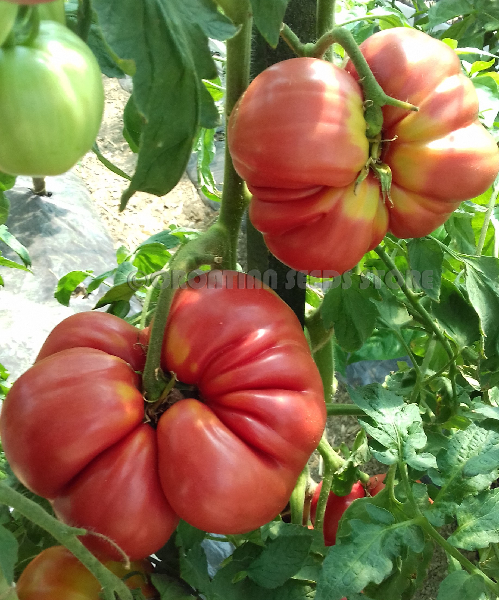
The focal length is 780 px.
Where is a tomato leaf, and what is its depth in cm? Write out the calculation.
Pixel: (392, 427)
Edges: (361, 386), (425, 470)
Span in the image = sqrt((425 - 361)^2 + (470 - 386)^2) = 106 px
Real span: about 5.5 cm
Depth = focal length * real span / span in the image = 780 * 5.5 / 106 = 40.5 cm
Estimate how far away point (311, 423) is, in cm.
37.2
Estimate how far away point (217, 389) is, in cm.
37.3
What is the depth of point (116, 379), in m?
0.362
